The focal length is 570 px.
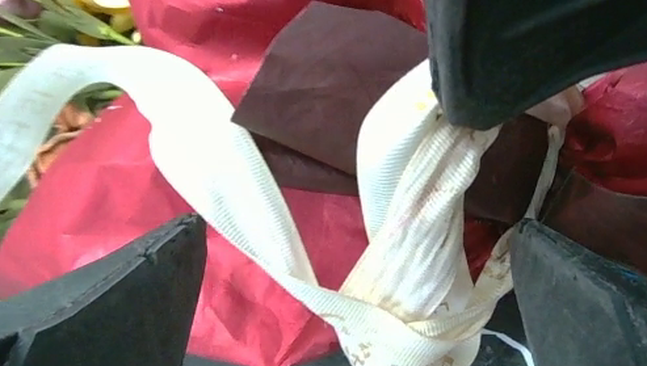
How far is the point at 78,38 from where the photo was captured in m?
0.244

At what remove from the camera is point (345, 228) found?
17.3cm

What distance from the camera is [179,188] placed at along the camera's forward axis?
0.153m

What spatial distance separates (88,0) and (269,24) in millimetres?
101

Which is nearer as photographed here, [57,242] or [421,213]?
[421,213]

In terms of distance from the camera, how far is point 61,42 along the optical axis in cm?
24.2

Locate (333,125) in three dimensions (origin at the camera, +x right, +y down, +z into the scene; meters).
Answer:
(0.003, -0.014, 0.141)

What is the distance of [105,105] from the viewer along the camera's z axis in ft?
0.734

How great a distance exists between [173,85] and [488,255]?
3.95 inches

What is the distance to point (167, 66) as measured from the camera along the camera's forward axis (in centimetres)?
17.0

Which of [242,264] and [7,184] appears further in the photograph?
[7,184]

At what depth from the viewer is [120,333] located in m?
0.104

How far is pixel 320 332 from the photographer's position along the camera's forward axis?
188 mm

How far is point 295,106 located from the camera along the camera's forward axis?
5.57 inches

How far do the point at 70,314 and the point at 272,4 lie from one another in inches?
4.82

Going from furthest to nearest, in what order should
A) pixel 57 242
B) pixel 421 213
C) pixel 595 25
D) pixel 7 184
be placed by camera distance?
pixel 7 184
pixel 57 242
pixel 421 213
pixel 595 25

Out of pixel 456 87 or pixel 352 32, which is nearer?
pixel 456 87

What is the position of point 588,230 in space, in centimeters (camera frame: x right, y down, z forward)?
(6.7, 1.2, 13.8)

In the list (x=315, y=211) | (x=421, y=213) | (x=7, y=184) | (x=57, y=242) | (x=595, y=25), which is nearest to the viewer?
(x=595, y=25)

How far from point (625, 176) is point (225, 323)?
12.6 centimetres

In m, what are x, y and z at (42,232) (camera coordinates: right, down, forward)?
(-0.097, 0.017, 0.205)

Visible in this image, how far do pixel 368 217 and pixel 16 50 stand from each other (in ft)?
0.598
